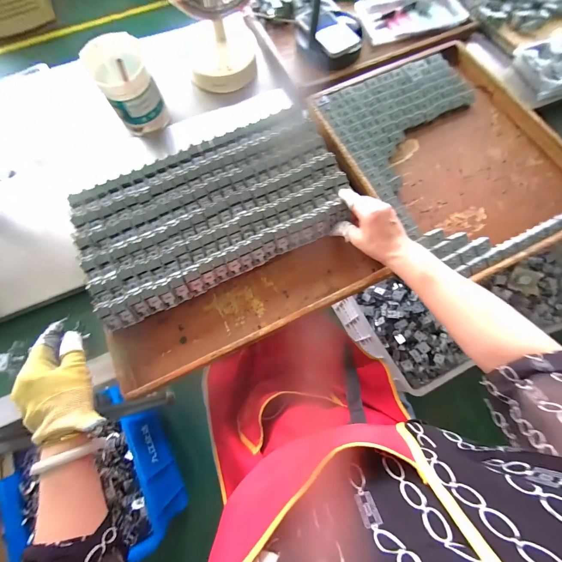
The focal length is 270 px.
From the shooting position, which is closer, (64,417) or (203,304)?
(64,417)

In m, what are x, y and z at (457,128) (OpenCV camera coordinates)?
(0.384, -0.332, 0.592)

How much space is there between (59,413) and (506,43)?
1.18 m

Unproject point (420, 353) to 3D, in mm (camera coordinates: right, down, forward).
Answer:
(457, 238, 893)

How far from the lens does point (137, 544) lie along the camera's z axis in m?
0.87

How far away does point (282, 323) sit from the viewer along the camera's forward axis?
44.5 centimetres

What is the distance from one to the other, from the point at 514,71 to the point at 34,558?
1184mm

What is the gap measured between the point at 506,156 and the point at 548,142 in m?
0.08

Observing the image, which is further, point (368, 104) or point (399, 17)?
point (399, 17)

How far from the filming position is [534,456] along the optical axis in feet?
0.68

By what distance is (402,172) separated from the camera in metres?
0.55

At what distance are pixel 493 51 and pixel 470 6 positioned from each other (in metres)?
0.14

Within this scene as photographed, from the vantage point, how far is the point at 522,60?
24.68 inches

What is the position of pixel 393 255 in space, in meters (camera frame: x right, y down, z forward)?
(0.168, -0.038, 0.407)

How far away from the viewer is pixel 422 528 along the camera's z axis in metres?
0.17

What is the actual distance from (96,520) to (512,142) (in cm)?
93.8

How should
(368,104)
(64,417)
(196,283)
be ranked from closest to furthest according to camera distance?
(64,417), (196,283), (368,104)

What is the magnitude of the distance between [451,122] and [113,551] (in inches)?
36.22

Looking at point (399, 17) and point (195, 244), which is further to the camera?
point (399, 17)

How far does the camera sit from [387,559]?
0.17m

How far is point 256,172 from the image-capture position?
50.9 centimetres

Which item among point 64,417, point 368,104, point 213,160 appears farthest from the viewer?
point 368,104

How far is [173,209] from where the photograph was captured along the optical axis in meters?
0.49
